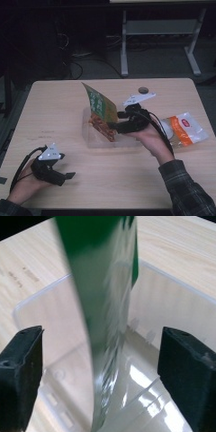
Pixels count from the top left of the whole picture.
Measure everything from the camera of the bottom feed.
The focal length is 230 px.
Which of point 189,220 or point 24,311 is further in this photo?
point 189,220

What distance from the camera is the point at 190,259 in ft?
1.193

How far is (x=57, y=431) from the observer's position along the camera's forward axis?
0.699 ft

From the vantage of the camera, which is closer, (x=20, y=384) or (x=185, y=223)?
(x=20, y=384)

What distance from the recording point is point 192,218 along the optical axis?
1.432ft

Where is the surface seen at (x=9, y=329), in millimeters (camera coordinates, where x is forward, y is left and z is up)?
(290, 130, -7)

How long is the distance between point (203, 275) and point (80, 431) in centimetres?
26.5

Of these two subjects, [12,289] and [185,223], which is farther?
[185,223]

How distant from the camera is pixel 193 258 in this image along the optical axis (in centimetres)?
36.4

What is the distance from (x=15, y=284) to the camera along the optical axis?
0.348 m

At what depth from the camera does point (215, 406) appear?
0.251 ft

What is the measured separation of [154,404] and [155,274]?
0.123 m

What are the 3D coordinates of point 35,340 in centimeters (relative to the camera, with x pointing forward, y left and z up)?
(8.3, 2.7, -0.6)

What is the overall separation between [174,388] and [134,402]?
0.455 ft

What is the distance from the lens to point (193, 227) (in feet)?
1.370

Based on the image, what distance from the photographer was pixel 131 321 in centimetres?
28.4

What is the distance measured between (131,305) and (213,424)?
19.9 centimetres
